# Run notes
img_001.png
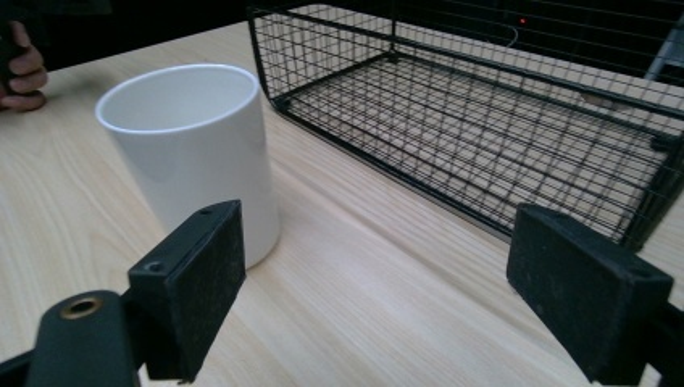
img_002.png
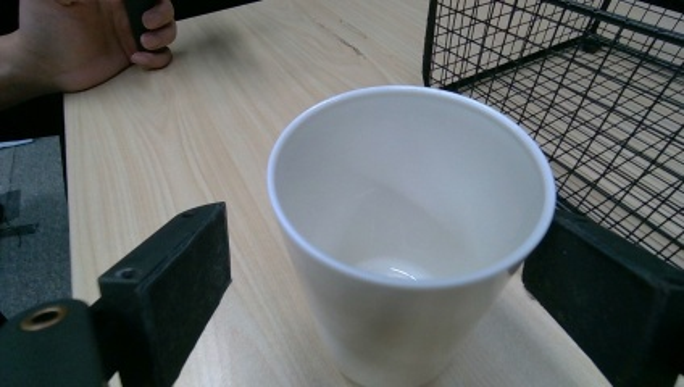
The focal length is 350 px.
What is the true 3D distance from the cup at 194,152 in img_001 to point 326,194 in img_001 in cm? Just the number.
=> 12.9
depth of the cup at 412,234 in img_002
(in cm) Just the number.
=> 15.8
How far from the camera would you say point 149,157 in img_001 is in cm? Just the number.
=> 14.7
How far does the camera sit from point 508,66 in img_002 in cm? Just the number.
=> 31.2
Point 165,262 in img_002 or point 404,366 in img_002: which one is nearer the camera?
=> point 165,262 in img_002
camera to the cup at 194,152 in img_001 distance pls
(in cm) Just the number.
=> 14.7
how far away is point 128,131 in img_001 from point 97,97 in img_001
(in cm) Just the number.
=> 33.2
